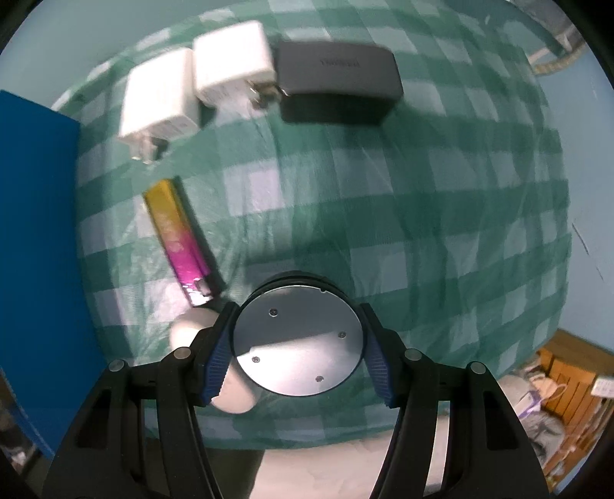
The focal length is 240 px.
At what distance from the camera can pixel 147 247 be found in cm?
13.5

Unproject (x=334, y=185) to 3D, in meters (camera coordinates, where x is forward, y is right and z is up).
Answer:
(0.132, 0.022, 0.036)

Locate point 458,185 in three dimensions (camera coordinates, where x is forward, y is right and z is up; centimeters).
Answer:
(13.1, 11.0, 4.3)

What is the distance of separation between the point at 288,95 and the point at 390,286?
12.2 cm

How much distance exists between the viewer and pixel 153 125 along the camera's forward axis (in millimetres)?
103

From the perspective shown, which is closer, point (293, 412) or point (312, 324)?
point (312, 324)

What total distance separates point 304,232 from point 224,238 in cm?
4.7

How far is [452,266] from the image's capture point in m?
0.14

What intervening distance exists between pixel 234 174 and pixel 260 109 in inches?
1.80

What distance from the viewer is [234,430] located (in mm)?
146

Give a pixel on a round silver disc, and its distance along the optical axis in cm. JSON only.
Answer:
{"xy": [297, 342], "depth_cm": 9.6}

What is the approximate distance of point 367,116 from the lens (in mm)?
115

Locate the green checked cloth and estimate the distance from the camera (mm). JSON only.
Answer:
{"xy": [422, 192], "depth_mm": 132}

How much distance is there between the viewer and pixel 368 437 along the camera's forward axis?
0.481 ft

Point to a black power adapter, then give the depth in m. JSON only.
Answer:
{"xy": [337, 83], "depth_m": 0.091}

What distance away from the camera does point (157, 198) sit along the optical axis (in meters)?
0.12

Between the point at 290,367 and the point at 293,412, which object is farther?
the point at 293,412

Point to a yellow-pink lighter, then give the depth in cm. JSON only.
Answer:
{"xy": [178, 238], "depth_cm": 12.4}

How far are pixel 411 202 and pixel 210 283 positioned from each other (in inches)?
5.14

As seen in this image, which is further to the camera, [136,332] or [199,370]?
[136,332]

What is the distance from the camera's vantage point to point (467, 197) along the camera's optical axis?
0.13 metres
